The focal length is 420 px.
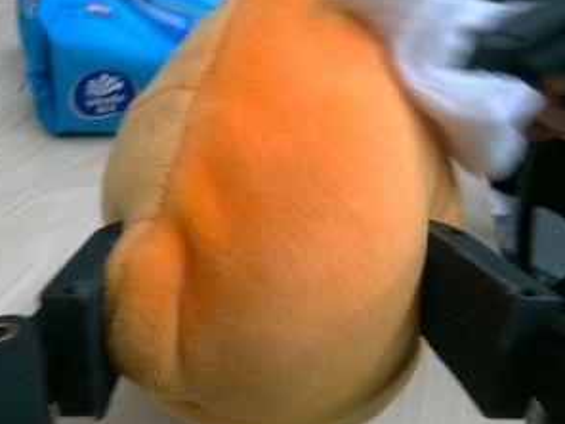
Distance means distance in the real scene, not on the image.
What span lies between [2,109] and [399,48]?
0.247 m

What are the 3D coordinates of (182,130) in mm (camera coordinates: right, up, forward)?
(-18, 14, 73)

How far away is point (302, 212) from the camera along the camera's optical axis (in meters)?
0.066

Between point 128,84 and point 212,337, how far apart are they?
197 millimetres

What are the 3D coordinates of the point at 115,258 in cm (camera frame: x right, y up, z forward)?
(-3.0, -0.8, 7.0)

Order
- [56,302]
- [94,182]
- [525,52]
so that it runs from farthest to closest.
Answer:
[94,182]
[525,52]
[56,302]

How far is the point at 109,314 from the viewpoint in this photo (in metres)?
0.067

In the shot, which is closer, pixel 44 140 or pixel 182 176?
pixel 182 176

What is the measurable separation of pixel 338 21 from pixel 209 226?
0.046 metres

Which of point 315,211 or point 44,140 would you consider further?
point 44,140

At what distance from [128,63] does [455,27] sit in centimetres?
17.5

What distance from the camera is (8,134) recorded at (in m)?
0.221

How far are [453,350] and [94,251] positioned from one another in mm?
70

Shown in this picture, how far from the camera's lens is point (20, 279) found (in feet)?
0.539

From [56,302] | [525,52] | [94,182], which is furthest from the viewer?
[94,182]

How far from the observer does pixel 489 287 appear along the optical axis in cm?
7.2

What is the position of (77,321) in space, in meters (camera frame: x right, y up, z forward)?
(-0.032, -0.017, 0.062)

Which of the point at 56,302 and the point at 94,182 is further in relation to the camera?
the point at 94,182

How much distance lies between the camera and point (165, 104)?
0.077 metres

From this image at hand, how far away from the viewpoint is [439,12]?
0.269ft

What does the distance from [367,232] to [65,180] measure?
0.193 m

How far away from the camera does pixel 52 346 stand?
0.063m

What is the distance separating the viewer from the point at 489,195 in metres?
0.339
